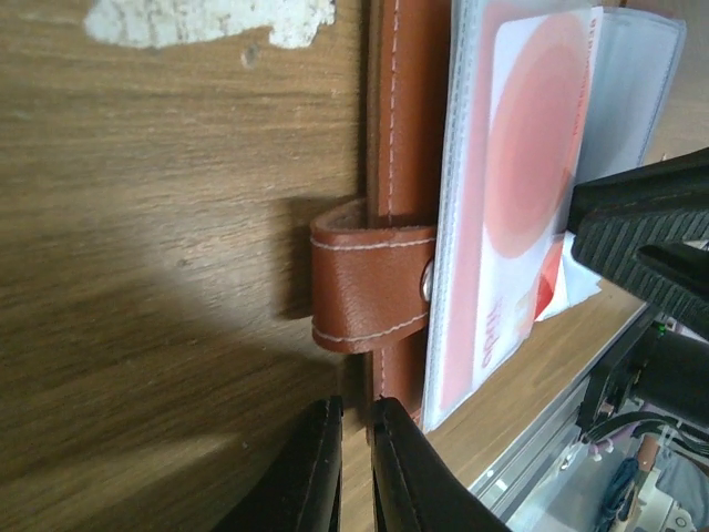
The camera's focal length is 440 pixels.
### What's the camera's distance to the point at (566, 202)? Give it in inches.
5 inches

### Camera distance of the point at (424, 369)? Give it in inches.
4 inches

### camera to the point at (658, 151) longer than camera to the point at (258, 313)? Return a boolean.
True

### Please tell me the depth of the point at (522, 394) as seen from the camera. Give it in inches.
8 inches

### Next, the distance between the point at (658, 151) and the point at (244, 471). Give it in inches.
10 inches

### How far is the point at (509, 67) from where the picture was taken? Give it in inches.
3 inches

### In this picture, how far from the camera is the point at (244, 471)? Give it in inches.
3 inches

